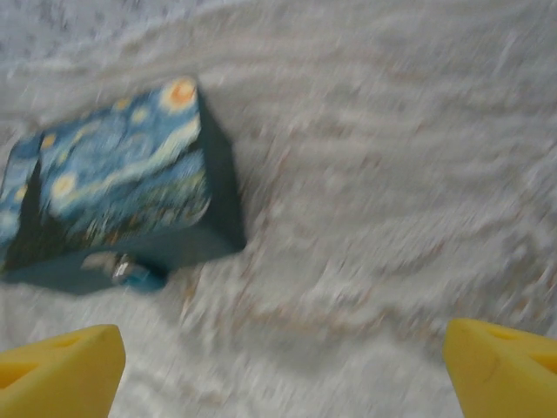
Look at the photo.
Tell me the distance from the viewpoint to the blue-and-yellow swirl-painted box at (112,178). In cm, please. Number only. 23.8
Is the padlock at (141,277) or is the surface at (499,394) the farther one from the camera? padlock at (141,277)
